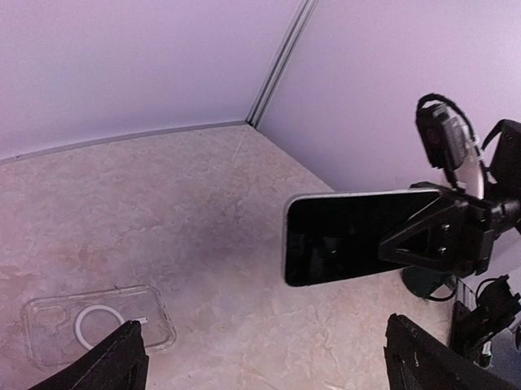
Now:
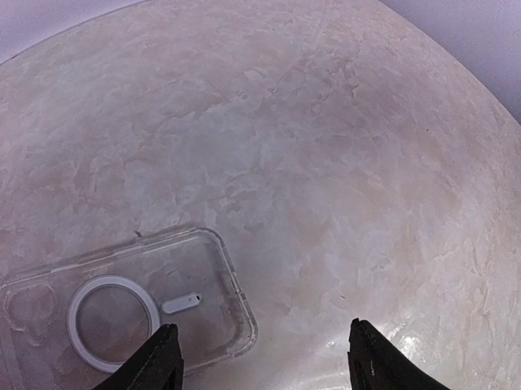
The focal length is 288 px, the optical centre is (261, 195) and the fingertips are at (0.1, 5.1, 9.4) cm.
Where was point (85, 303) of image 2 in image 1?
[86, 317]
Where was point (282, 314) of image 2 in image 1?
[189, 332]
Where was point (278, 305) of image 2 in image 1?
[187, 327]
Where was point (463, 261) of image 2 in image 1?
[307, 317]
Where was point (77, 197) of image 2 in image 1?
[80, 264]
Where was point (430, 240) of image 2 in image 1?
[280, 304]
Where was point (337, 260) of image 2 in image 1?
[219, 309]
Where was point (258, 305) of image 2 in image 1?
[177, 326]
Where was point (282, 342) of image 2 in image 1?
[189, 345]
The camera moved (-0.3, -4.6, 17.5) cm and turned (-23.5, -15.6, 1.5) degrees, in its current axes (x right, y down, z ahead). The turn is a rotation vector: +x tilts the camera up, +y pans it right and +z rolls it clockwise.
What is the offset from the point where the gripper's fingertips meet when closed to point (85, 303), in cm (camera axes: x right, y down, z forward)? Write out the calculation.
In image 1: (86, 317)
Lens distortion: too large to triangulate
Depth by eye: about 13.5 cm
Right of the camera: about -10.0 cm
Down from the camera: about 6.2 cm
From the fingertips = (right, down, depth) - fingertips = (-10.0, 6.2, 13.5) - (0.1, 5.1, 9.4) = (-10.1, 1.1, 4.1) cm
Between the fingers? no
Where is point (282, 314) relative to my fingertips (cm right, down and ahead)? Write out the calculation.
In image 1: (189, 332)
Lens distortion: too large to triangulate
Depth by eye: about 15.5 cm
Right of the camera: about 1.2 cm
Down from the camera: about 6.8 cm
From the fingertips = (right, down, depth) - fingertips = (1.2, 6.8, 15.5) - (0.1, 5.1, 9.4) = (1.1, 1.7, 6.1) cm
Between the fingers? no
